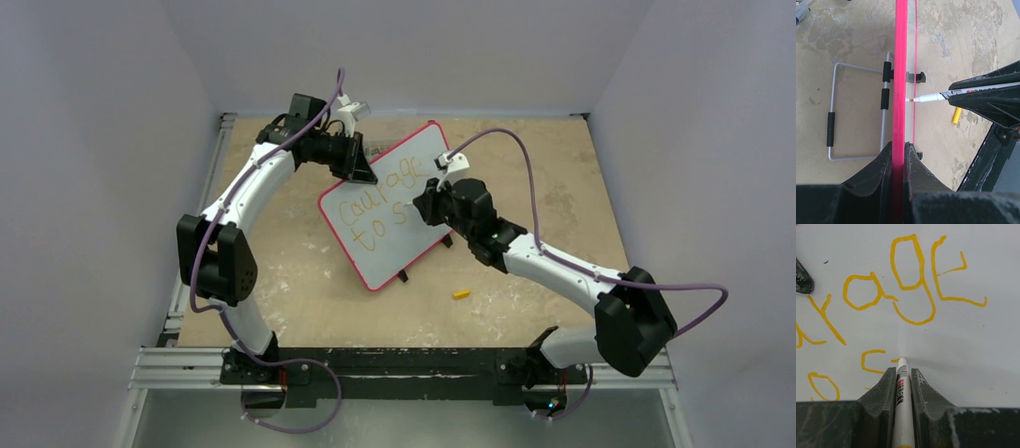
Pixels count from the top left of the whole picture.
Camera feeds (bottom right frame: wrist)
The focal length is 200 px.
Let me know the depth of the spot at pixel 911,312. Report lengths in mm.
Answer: I'd estimate 173 mm.
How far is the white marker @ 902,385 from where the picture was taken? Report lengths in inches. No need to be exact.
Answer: 5 in from the camera.
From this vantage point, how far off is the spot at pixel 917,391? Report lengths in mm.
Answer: About 98 mm from the camera.
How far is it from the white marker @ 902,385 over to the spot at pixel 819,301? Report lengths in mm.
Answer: About 102 mm, straight-line.
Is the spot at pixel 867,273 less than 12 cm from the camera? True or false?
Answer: False
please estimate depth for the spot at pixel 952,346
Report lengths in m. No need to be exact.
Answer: 0.19 m or so.
